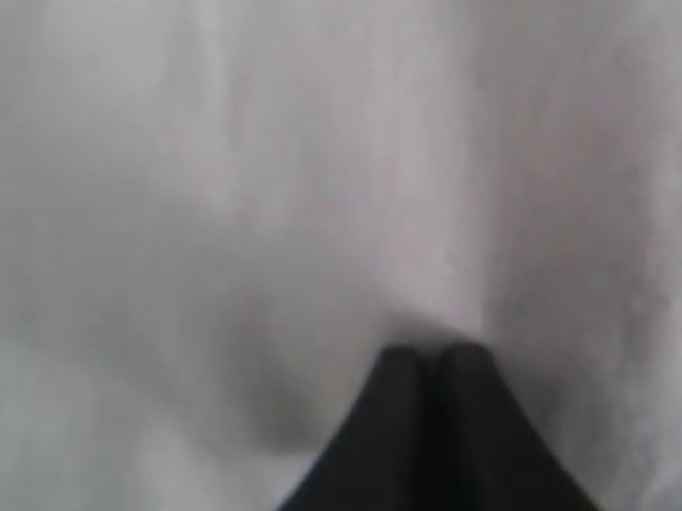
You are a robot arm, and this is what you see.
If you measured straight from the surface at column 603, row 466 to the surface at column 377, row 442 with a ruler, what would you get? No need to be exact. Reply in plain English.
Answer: 34 mm
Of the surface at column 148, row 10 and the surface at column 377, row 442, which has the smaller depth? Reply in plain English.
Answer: Looks like the surface at column 377, row 442.
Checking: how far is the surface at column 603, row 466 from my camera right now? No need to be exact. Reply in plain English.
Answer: The depth is 115 mm.
